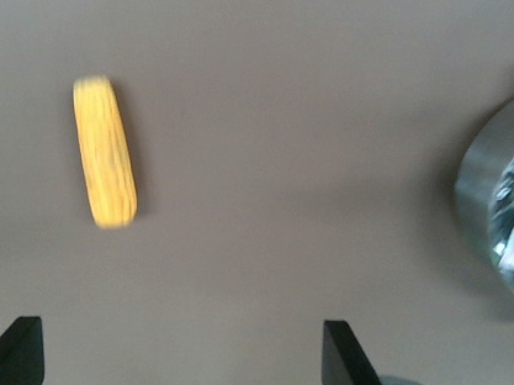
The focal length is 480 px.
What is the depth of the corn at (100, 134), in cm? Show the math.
True size ~ 15.7 cm
Opposite edges: (89, 78), (118, 226)
Size in pixels = sqrt((118 - 89)**2 + (226 - 78)**2) = 151 px
Depth = focal length * true size / size in pixels = 480 * 15.7 / 151 = 49.9 cm
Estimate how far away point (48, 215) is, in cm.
54.8
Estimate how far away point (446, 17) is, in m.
0.49
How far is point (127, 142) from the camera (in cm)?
52.6
